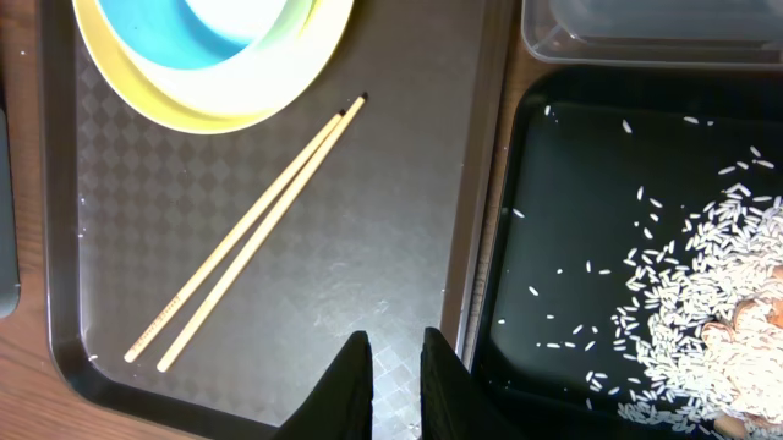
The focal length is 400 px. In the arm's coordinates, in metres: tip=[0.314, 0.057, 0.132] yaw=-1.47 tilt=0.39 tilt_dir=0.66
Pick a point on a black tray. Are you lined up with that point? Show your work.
Black tray: pixel (151, 188)
Spot straight below the gripper: (440, 254)
Gap right in the picture ≈ -0.200 m
Gap up in the picture ≈ 0.036 m
Picture right, in the arm's axes = (cos(yaw), sin(yaw)) = (cos(-1.47), sin(-1.47)) = (0.101, -0.995)
Picture up, in the arm's axes = (-sin(yaw), cos(yaw)) = (0.995, 0.101)
Move = gap right * picture right + gap up * picture up = -0.200 * (0.101, -0.995) + 0.036 * (0.995, 0.101) = (0.016, 0.203) m
Target = tip + move = (0.314, 0.057) + (0.016, 0.203) = (0.330, 0.260) m
Length of the move = sqrt(0.016^2 + 0.203^2) = 0.204 m
Lined up (within 0.02 m)? 0.204 >= 0.02, so no
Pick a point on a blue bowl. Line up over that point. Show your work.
Blue bowl: pixel (159, 28)
Spot straight below the gripper: (440, 254)
Gap right in the picture ≈ -0.160 m
Gap up in the picture ≈ 0.130 m
Picture right, in the arm's axes = (cos(yaw), sin(yaw)) = (cos(-1.47), sin(-1.47)) = (0.101, -0.995)
Picture up, in the arm's axes = (-sin(yaw), cos(yaw)) = (0.995, 0.101)
Move = gap right * picture right + gap up * picture up = -0.160 * (0.101, -0.995) + 0.130 * (0.995, 0.101) = (0.113, 0.172) m
Target = tip + move = (0.314, 0.057) + (0.113, 0.172) = (0.427, 0.229) m
Length of the move = sqrt(0.113^2 + 0.172^2) = 0.206 m
Lined up before the move (within 0.02 m)? 0.206 >= 0.02, so no
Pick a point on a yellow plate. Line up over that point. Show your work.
Yellow plate: pixel (137, 91)
Spot straight below the gripper: (440, 254)
Gap right in the picture ≈ -0.193 m
Gap up in the picture ≈ 0.100 m
Picture right, in the arm's axes = (cos(yaw), sin(yaw)) = (cos(-1.47), sin(-1.47)) = (0.101, -0.995)
Picture up, in the arm's axes = (-sin(yaw), cos(yaw)) = (0.995, 0.101)
Move = gap right * picture right + gap up * picture up = -0.193 * (0.101, -0.995) + 0.100 * (0.995, 0.101) = (0.080, 0.202) m
Target = tip + move = (0.314, 0.057) + (0.080, 0.202) = (0.394, 0.259) m
Length of the move = sqrt(0.080^2 + 0.202^2) = 0.217 m
Lined up before the move (within 0.02 m)? 0.217 >= 0.02, so no
